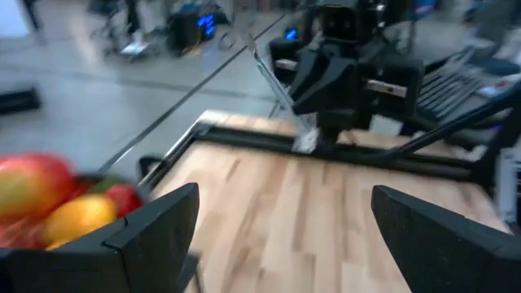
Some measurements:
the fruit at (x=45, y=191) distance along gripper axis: 0.083 meters.
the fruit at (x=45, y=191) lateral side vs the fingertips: Left.
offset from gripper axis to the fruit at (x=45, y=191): Left: 0.181 meters / down: 0.046 meters.
